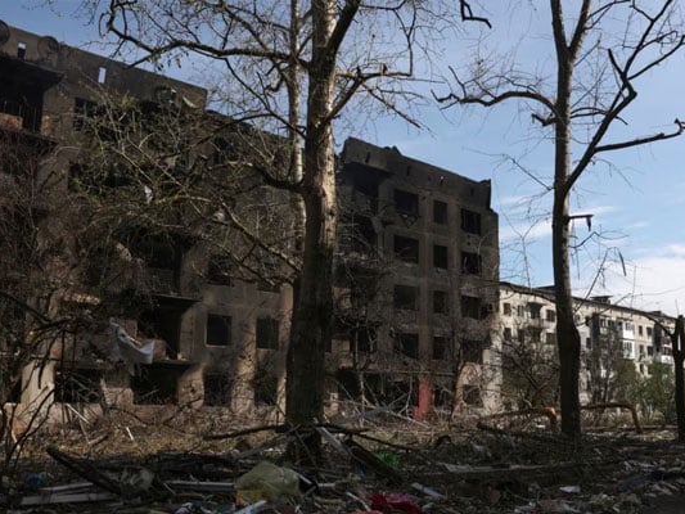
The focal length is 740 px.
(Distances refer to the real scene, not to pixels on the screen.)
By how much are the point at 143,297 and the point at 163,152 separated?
50.4ft

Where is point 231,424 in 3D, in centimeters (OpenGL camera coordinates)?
(-289, -438, -1926)

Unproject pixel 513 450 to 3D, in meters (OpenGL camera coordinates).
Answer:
(2.57, -2.91, -11.21)

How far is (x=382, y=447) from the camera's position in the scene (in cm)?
1224

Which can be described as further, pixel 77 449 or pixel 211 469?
pixel 77 449

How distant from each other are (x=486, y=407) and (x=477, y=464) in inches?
1105

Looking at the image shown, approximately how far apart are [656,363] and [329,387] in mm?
30879

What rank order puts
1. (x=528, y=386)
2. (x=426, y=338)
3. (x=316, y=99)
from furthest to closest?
(x=426, y=338), (x=528, y=386), (x=316, y=99)

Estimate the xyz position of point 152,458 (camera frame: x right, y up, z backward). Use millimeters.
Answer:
(-1992, -2106, -7691)

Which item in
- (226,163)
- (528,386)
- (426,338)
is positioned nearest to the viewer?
(226,163)

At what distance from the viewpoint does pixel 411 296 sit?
42.7 metres

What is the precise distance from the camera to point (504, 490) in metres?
8.32

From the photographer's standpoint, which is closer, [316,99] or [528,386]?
[316,99]

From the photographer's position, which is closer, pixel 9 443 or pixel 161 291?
pixel 9 443

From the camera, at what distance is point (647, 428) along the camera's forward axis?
69.6 ft

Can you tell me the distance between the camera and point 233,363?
31199 mm

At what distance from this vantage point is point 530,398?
22.5 meters

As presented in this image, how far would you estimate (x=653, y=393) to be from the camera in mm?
43758

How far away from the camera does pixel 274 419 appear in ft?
84.8

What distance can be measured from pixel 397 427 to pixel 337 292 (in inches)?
597

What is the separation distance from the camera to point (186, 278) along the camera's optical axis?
30.8 m

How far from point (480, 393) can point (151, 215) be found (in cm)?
2338

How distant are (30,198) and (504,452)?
17.4 m
